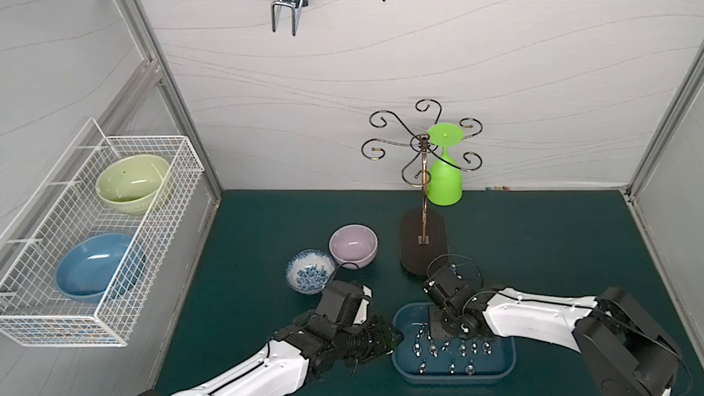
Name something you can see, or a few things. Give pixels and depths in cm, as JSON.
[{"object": "blue plastic storage box", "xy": [421, 356], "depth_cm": 91.2}, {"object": "copper cup tree stand", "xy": [425, 231], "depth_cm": 107.8}, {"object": "blue floral ceramic bowl", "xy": [311, 271], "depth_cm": 105.3}, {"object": "pink ceramic bowl", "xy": [352, 246], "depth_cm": 107.0}, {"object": "green plastic goblet", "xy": [444, 178], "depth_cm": 94.7}]
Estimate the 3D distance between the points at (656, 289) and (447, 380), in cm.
56.7
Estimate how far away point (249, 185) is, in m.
1.243
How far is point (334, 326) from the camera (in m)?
0.672
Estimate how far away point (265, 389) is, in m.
0.537
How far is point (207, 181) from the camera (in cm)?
119.8
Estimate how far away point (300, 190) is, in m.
1.255
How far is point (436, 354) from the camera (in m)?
0.918
